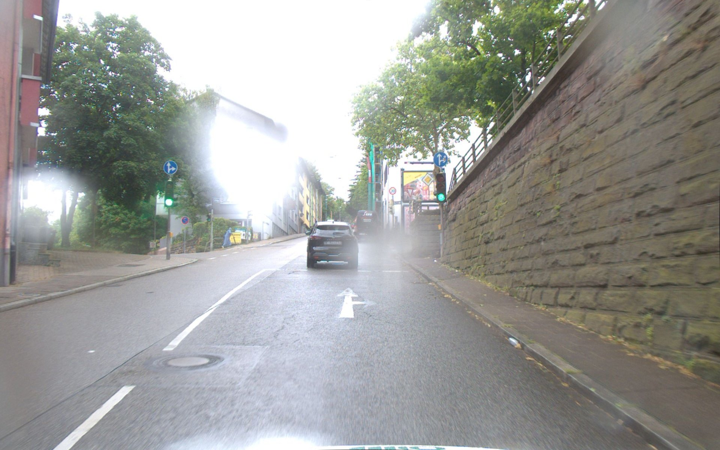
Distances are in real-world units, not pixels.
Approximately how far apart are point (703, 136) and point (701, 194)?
2.15 ft

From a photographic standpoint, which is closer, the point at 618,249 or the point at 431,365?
the point at 431,365

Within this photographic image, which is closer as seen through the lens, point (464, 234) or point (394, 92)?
point (464, 234)

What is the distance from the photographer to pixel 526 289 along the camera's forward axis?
11.9 meters

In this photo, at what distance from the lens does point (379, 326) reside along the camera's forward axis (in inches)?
364

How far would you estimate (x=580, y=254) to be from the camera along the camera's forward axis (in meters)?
9.38

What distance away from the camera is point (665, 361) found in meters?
6.39

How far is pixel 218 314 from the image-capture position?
10.4 metres

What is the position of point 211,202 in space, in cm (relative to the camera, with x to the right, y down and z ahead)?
(-1420, -168, 5569)

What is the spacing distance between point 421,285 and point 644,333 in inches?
342

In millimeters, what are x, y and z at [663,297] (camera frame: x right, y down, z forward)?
(3332, 808, 6768)

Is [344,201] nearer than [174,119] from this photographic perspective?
Yes

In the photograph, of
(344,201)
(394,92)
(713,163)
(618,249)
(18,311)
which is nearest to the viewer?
(713,163)

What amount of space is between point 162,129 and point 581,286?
29.9 metres

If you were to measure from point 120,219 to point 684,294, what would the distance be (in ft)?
247

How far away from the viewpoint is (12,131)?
1519 cm

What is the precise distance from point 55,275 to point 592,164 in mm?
15080

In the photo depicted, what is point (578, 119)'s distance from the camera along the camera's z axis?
1061 cm

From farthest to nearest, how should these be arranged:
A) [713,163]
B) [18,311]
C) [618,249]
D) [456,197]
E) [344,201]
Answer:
[456,197] → [344,201] → [18,311] → [618,249] → [713,163]

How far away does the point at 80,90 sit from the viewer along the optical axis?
2918cm

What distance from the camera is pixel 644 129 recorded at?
7.97m

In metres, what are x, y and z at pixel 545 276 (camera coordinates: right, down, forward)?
(3.21, 0.94, 10.79)

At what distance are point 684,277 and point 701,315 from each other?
1.79ft
